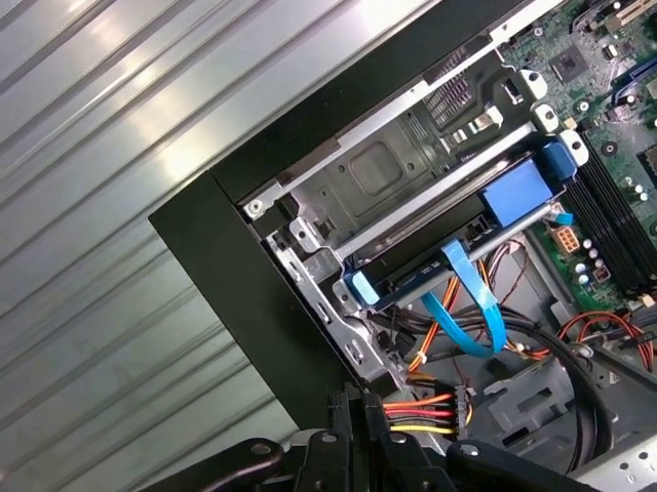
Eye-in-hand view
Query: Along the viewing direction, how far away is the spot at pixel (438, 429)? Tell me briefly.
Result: About 6.6in.
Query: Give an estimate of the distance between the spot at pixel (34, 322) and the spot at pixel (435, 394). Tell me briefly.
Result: roughly 14.7in
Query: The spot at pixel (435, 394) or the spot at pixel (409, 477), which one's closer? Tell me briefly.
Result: Should be the spot at pixel (409, 477).
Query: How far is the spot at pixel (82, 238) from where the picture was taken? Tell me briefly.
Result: The camera is 14.2in from the spot at pixel (82, 238).
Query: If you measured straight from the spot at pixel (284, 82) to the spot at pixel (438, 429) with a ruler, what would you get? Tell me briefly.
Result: Roughly 11.2in.
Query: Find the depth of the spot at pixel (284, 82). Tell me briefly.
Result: Looks like 13.2in.
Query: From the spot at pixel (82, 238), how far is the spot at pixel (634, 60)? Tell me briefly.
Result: It's about 18.8in.
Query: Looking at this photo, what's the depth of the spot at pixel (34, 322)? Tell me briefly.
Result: Roughly 14.7in from the viewpoint.
